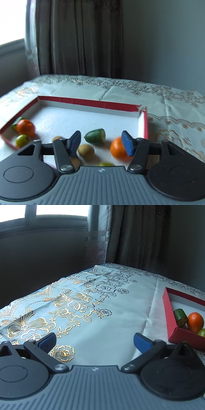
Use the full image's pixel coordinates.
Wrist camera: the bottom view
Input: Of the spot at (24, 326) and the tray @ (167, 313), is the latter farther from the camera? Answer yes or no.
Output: yes
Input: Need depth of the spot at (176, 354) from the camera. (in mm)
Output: roughly 68 millimetres
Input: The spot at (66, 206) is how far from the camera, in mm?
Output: roughly 506 millimetres
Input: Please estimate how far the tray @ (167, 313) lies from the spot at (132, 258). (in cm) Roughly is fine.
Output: roughly 64 centimetres
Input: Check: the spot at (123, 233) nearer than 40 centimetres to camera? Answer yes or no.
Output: no
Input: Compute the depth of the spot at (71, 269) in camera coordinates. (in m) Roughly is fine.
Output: roughly 0.74 metres
